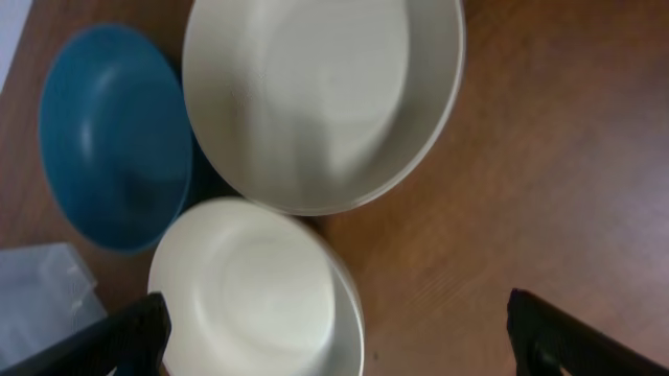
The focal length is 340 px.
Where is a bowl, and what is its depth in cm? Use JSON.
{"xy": [115, 126], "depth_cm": 35.5}
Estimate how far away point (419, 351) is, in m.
0.259
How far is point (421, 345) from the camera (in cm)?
25.9
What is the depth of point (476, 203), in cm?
23.3
